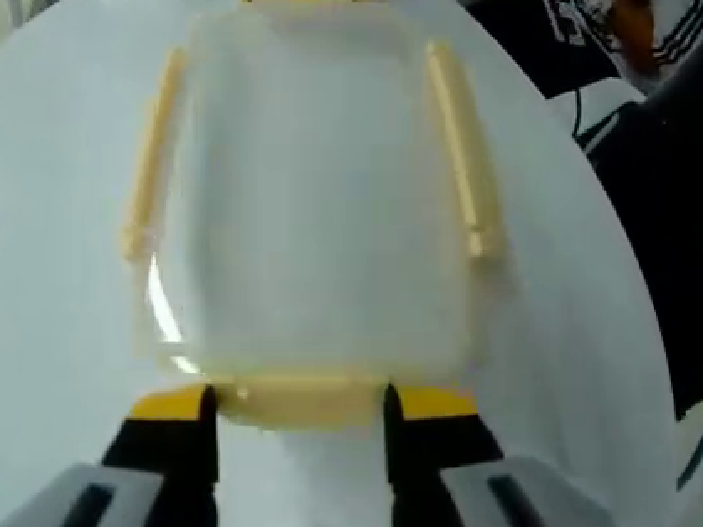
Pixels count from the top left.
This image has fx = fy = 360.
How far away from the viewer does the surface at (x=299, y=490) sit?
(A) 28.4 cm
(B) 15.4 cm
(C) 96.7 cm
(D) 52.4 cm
B

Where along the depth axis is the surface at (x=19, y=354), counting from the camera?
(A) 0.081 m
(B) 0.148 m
B

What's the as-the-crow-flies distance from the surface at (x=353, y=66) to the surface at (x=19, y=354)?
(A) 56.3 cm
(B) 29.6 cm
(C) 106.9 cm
B

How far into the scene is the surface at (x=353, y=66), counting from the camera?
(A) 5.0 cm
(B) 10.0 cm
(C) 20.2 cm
C

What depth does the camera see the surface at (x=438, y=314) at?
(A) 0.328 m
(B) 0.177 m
B

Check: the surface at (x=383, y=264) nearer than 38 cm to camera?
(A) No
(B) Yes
B

